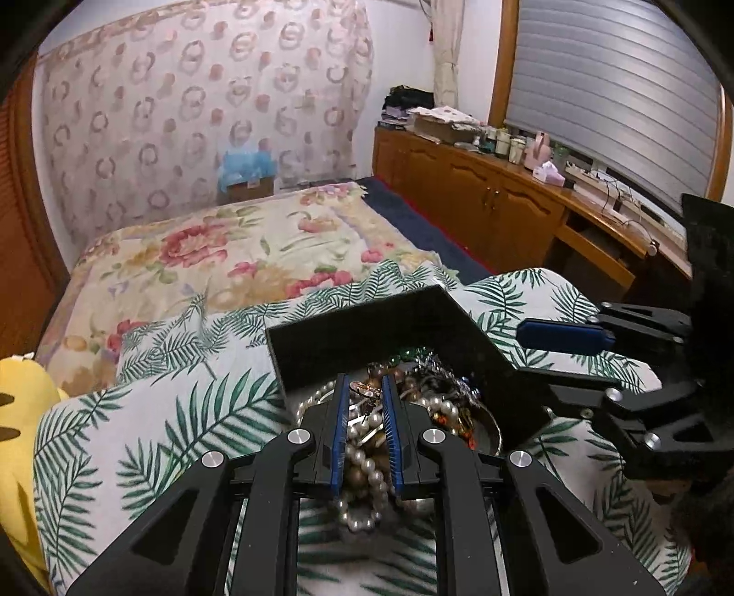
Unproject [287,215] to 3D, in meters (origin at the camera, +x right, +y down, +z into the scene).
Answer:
(-0.306, -0.376, 1.023)

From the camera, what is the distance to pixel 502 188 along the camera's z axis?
1181 mm

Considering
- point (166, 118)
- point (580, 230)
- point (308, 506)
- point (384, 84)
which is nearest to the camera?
point (308, 506)

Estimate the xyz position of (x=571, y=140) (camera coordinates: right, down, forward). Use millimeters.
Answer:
(1170, -982, 1066)

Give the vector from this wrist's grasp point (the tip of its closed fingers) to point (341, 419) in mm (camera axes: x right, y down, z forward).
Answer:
(-8, 1, -42)

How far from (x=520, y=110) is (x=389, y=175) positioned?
1.08 m

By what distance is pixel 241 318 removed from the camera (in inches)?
23.18

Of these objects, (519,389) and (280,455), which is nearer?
(280,455)

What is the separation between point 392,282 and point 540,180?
41.16 inches

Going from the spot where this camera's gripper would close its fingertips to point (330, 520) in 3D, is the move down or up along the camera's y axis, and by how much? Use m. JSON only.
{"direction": "down", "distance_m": 0.086}

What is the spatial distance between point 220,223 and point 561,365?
111.3 centimetres

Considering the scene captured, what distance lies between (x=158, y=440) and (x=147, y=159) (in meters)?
1.87

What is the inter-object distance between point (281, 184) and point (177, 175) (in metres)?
0.74

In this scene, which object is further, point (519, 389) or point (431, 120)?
point (431, 120)

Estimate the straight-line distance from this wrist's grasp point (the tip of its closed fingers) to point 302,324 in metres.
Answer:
0.06

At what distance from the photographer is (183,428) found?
15.6cm

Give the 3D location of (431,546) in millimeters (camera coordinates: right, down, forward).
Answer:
(38, 138, 121)

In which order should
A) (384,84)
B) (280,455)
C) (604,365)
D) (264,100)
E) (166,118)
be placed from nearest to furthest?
1. (280,455)
2. (604,365)
3. (166,118)
4. (264,100)
5. (384,84)

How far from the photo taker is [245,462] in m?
0.07

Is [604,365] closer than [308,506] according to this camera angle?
No

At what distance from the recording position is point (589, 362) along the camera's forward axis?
0.756 feet

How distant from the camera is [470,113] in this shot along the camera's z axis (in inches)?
59.37

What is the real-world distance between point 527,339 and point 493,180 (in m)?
1.37

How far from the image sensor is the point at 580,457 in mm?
157

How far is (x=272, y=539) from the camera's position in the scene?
0.04 meters

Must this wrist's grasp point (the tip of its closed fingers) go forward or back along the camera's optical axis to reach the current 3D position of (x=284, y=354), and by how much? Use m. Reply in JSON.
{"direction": "forward", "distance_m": 0.037}

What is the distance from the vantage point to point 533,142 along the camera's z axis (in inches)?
43.49
